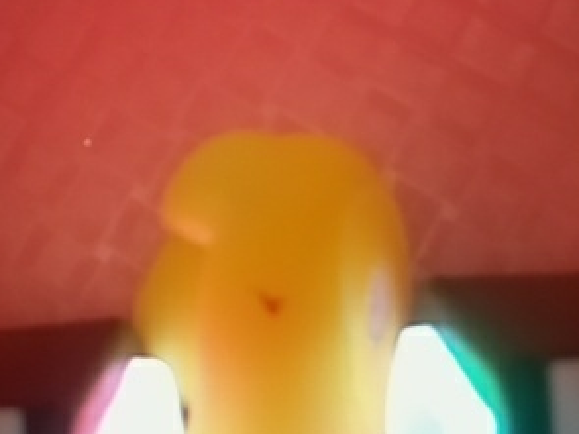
The spot at <177, 34> appears at a camera distance of 8 cm.
The z-distance from the camera to the spot at <132, 57> is 8 cm.
The straight-line distance between the spot at <12, 101> and the spot at <528, 224> is 7 cm.
Relative to the camera, the spot at <528, 224> sits at a depth of 8 cm.
The spot at <83, 24> sits 8 cm from the camera.
Judging by eye, the spot at <12, 101> is 8 cm from the camera.
Seen from the camera, the spot at <546, 61> lies at a depth of 8 cm.
